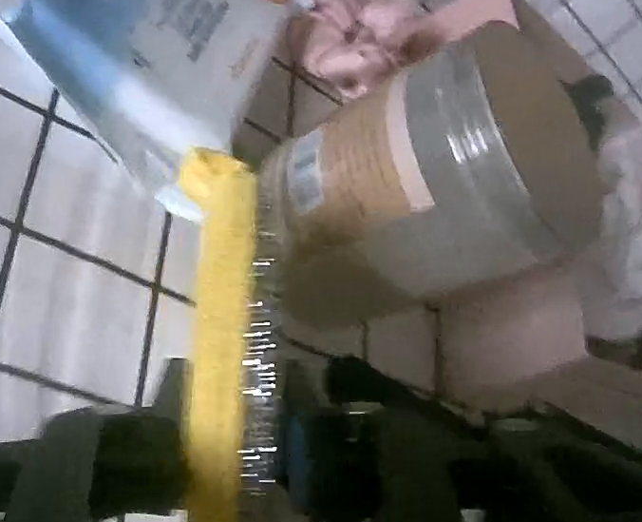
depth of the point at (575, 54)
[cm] 38 cm
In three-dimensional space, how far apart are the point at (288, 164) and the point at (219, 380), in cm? 13 cm
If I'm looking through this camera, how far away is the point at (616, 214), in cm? 38 cm
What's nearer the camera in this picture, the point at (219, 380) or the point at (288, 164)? the point at (219, 380)
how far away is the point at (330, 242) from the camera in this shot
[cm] 22 cm
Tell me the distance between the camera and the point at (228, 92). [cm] 24 cm
